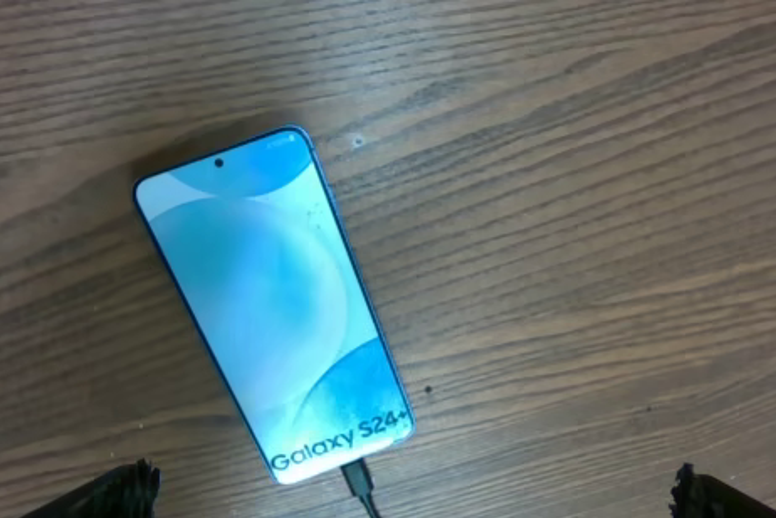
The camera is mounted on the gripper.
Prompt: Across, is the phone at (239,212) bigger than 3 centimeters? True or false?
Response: true

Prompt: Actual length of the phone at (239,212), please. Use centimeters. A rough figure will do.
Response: 16 centimeters

